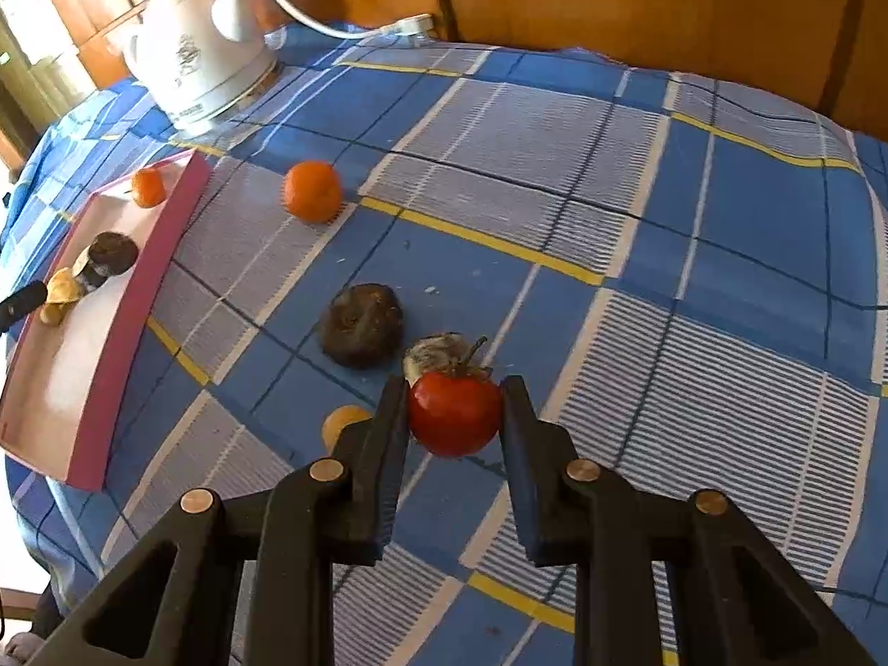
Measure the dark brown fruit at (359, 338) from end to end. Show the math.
Real span ≈ 4.2 cm
Endpoints: (359, 285), (359, 368)
Span in pixels = 368 − 285 = 83 px
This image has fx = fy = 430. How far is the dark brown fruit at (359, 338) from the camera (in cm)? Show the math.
Depth = focal length × real span ÷ span in pixels = 430 × 4.2 ÷ 83 = 21.8 cm
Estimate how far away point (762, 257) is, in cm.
19.7
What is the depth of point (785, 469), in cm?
13.7
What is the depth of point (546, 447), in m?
0.085
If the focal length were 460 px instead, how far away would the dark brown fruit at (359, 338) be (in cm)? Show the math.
Depth = focal length × real span ÷ span in pixels = 460 × 4.2 ÷ 83 = 23.3 cm
